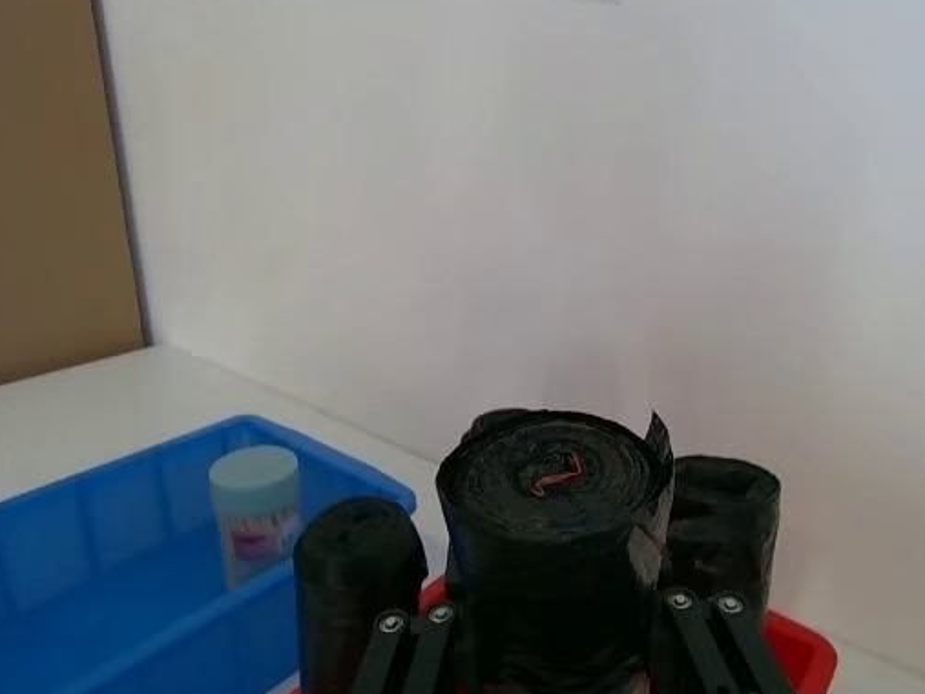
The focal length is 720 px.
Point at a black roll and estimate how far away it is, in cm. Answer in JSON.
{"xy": [555, 499], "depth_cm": 13.0}
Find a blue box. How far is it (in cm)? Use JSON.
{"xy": [154, 674], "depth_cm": 30.7}
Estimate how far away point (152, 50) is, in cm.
68.6
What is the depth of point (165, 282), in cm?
78.4
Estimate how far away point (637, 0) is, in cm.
40.2
